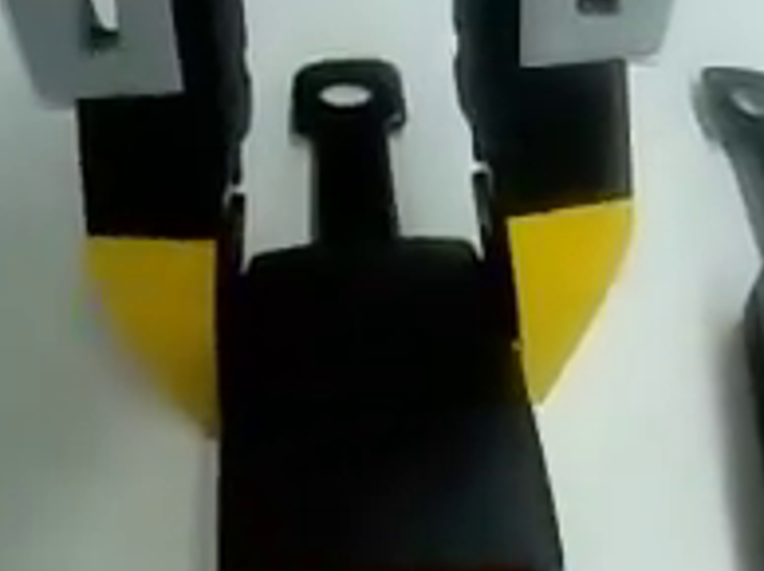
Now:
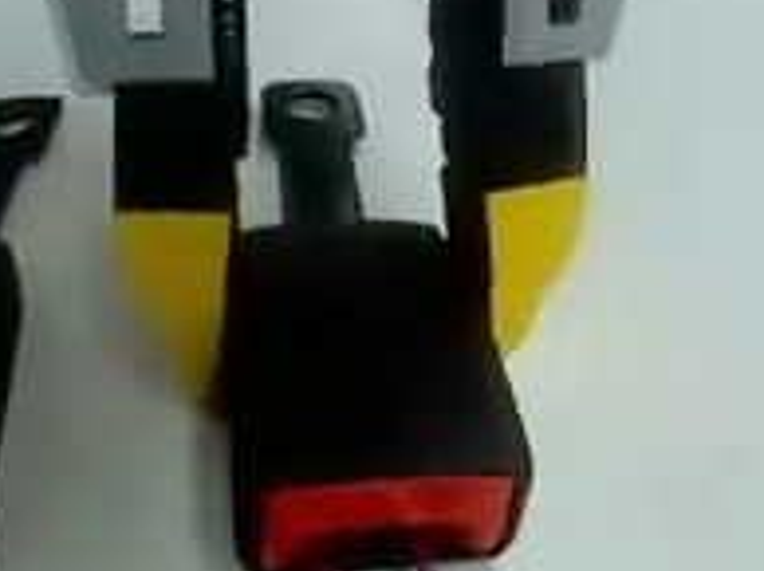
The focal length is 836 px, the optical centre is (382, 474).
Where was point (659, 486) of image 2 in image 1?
out of view
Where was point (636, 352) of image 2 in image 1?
out of view
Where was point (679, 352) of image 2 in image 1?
out of view
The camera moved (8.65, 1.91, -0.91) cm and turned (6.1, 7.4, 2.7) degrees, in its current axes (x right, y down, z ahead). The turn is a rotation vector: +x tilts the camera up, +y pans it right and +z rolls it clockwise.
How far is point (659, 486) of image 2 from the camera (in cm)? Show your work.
Match in image 1: out of view, so can't triangulate
Depth by eye ≈ 17.9 cm
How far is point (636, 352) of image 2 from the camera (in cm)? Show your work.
Match in image 1: out of view, so can't triangulate
Depth by eye ≈ 19.8 cm
